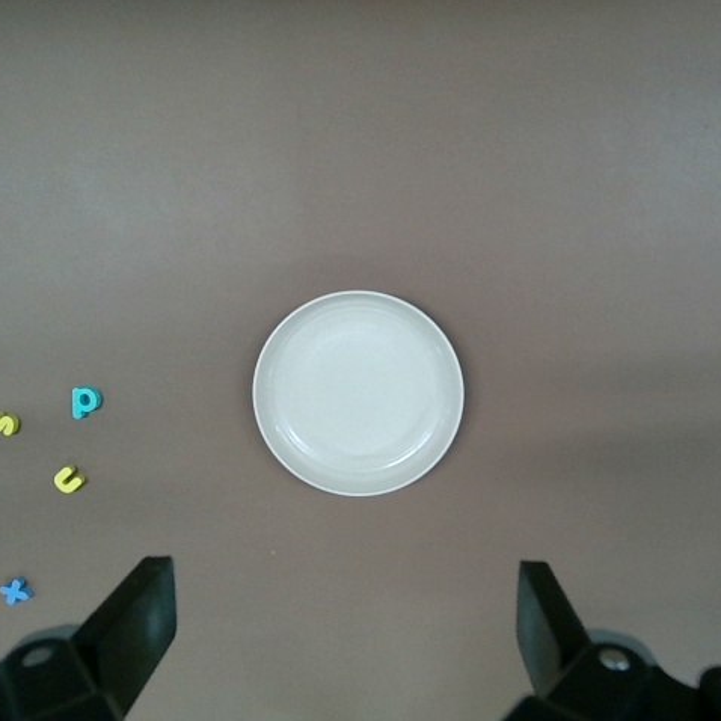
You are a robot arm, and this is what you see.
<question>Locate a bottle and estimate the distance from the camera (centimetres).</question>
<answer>I can't spot any bottle.</answer>
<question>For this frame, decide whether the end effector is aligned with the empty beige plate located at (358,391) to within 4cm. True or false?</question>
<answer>true</answer>
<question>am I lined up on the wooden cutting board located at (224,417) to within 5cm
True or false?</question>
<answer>I can't answer that: there isn't a wooden cutting board in the photo.</answer>
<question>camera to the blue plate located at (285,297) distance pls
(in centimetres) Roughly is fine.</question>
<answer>I don't see a blue plate.</answer>
